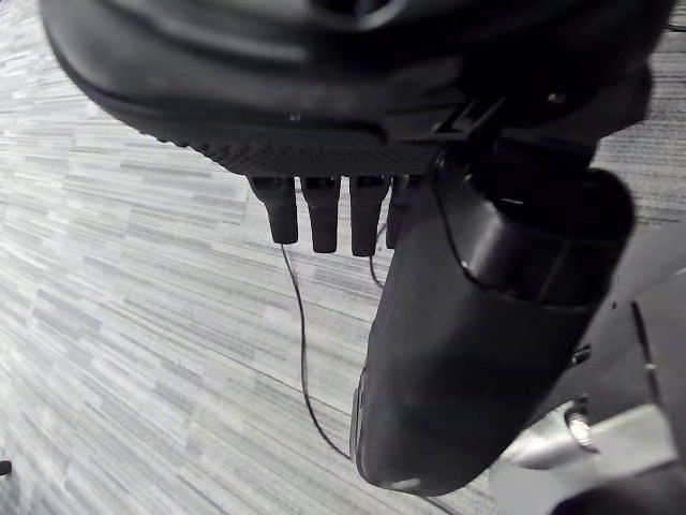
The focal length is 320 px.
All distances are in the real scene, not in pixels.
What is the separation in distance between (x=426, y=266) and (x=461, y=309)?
1.2 centimetres

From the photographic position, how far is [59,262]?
1.243 metres

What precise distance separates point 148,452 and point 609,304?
115.3cm

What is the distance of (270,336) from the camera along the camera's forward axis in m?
0.761

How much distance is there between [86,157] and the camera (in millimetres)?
1221

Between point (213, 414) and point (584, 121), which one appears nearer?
point (584, 121)

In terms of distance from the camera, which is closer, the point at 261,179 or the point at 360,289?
the point at 261,179

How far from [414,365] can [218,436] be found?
0.902 metres

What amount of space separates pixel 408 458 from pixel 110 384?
125.5cm

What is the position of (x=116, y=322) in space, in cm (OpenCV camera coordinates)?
(-77.4, 16.4, 103.8)

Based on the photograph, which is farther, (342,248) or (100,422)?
(100,422)

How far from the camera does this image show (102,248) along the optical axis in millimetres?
1112

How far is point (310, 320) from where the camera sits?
0.716 m

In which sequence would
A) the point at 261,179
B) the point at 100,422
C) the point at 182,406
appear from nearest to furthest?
1. the point at 261,179
2. the point at 182,406
3. the point at 100,422

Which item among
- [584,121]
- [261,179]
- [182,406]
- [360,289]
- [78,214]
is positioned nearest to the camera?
[584,121]

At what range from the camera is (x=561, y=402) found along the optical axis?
13.5 cm

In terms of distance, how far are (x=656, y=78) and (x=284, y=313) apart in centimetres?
76.9

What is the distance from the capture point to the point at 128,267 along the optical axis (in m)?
1.035

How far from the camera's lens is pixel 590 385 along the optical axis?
0.430 ft

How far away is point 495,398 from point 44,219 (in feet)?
6.077

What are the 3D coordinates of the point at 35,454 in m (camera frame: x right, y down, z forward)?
(-1.217, 0.691, 1.199)

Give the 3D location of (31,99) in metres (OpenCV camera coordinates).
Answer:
(-1.580, -0.831, 1.534)

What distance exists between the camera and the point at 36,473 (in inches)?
46.65
